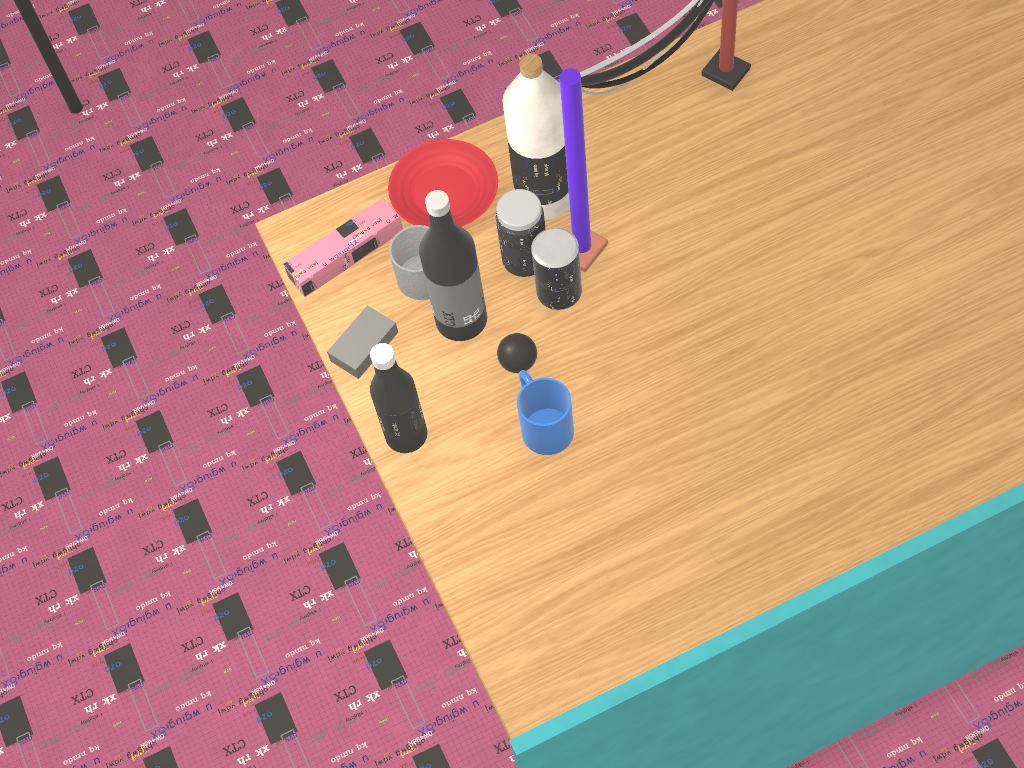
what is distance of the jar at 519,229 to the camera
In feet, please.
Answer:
Around 7.4 ft.
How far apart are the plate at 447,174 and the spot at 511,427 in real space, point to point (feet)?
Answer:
Around 1.5 ft.
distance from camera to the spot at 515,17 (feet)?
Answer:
Around 11.3 ft.
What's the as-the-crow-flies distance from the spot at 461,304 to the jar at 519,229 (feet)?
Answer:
Around 0.4 ft.
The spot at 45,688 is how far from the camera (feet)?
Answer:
Around 9.2 ft.
